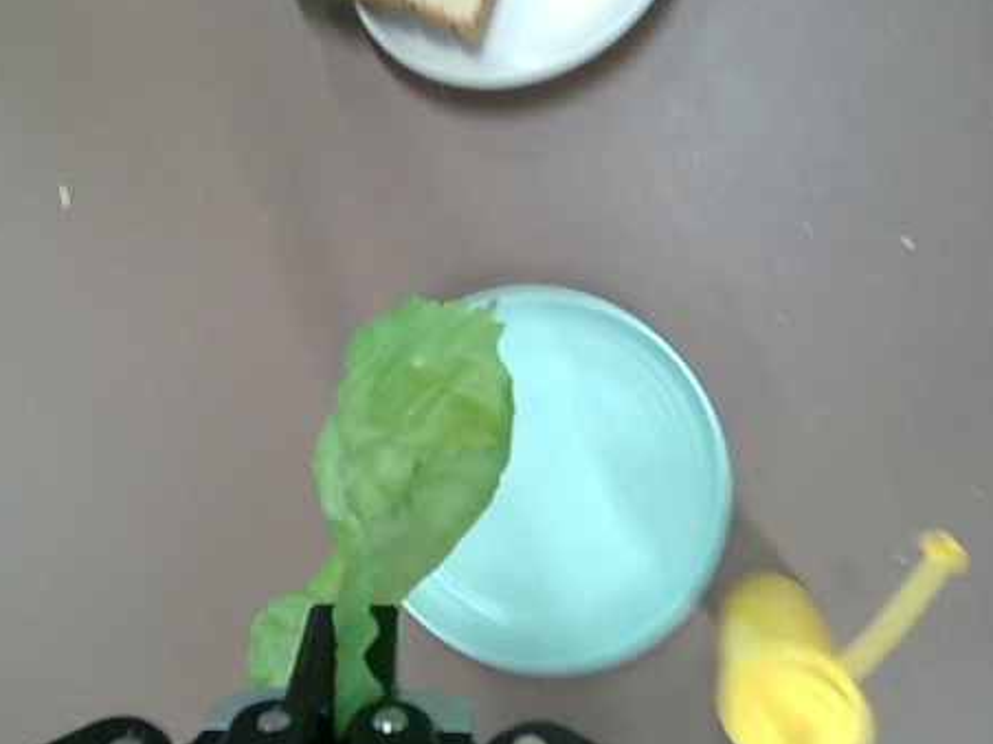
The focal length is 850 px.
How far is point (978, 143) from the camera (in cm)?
40.9
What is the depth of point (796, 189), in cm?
43.5
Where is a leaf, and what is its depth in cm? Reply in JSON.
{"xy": [414, 444], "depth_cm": 14.9}
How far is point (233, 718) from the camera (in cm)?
11.8
